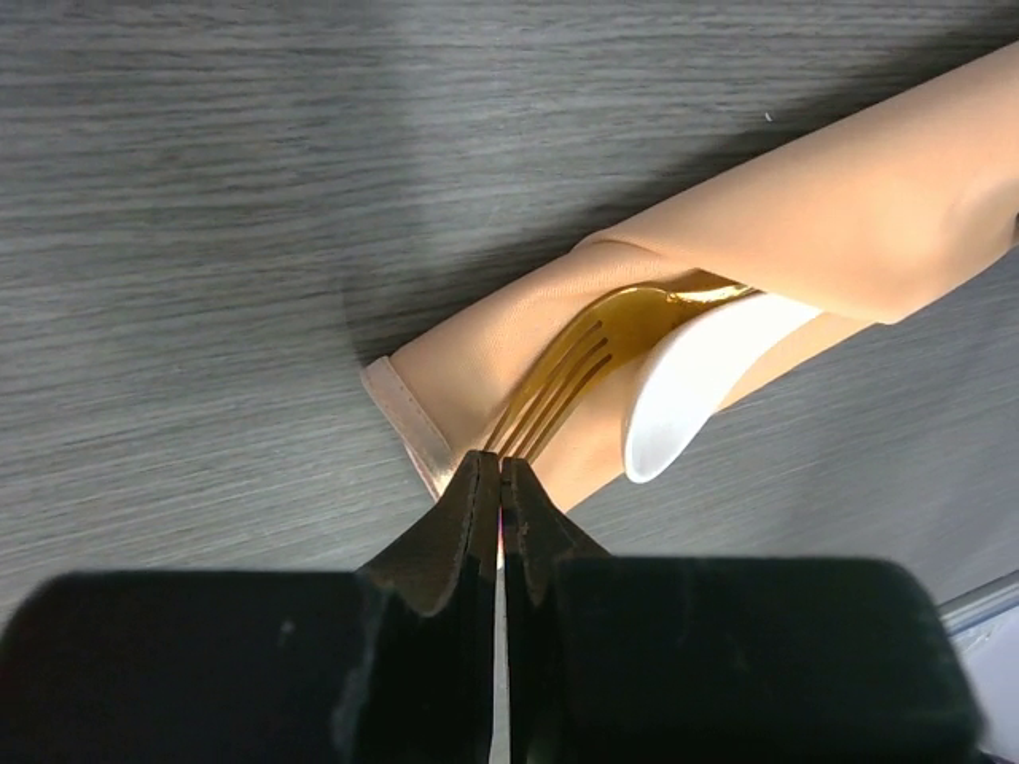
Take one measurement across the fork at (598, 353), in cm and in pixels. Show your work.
True size: about 6.9 cm
Opposite edges: (489, 437), (706, 272)
Size in pixels = sqrt((706 - 489)^2 + (437 - 272)^2) = 273 px
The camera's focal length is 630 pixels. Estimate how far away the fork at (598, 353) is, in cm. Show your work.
Depth = focal length * true size / size in pixels = 630 * 6.9 / 273 = 15.9 cm
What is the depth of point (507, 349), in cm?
15.1
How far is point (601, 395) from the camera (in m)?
0.167
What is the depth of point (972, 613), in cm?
62.8
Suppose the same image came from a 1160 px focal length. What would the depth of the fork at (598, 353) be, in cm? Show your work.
Depth = focal length * true size / size in pixels = 1160 * 6.9 / 273 = 29.3 cm
